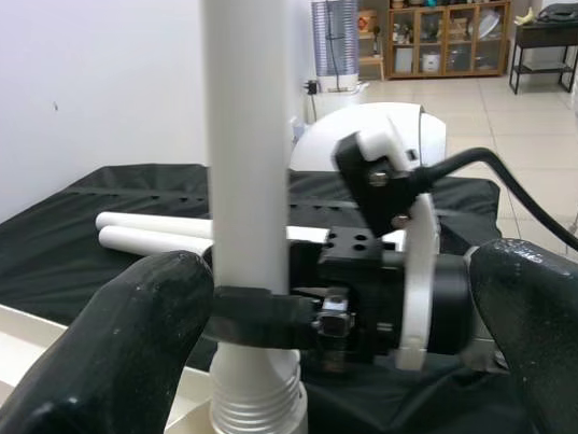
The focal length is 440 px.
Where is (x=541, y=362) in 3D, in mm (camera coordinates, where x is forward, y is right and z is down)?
(73, 44, 25)

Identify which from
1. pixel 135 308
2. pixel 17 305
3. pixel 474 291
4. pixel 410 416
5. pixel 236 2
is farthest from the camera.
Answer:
pixel 17 305

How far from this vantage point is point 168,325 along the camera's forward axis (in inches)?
3.00

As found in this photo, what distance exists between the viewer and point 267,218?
188 millimetres

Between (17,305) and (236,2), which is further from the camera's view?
(17,305)

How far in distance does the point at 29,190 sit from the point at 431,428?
25.64 inches

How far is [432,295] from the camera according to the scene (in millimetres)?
189

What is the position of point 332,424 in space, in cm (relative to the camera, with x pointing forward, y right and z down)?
(26.8, 2.7, 13.0)

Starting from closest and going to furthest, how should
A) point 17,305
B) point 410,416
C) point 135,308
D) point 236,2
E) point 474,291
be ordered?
point 135,308, point 474,291, point 236,2, point 410,416, point 17,305

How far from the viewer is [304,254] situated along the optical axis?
0.658 ft

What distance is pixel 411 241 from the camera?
0.195 m

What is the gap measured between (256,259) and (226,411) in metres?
0.098

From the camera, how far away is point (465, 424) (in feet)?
0.839

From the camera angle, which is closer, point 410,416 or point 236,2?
point 236,2

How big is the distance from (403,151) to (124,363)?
0.484ft

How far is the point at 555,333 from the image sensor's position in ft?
0.231

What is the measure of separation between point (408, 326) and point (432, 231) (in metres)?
0.045

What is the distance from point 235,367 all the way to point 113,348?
0.165 metres

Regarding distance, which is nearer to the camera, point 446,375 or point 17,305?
point 446,375

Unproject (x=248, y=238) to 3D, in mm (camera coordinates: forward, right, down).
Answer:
(190, -18, 9)

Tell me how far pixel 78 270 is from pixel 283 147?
0.376m

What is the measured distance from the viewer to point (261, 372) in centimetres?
21.8

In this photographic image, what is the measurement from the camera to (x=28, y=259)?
1.691ft
